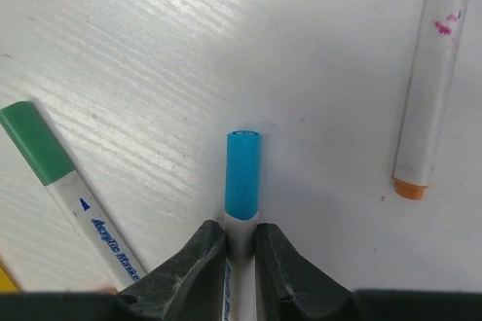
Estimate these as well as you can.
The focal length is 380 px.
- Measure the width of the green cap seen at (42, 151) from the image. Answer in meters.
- ~0.013 m.
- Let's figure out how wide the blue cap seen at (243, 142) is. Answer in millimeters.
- ~12 mm.
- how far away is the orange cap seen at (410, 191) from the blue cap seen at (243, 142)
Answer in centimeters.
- ~6.4 cm.
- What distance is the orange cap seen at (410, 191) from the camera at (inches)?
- ~5.5 in.
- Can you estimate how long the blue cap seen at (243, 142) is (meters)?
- ~0.032 m.
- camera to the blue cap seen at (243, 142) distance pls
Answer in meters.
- ~0.132 m.
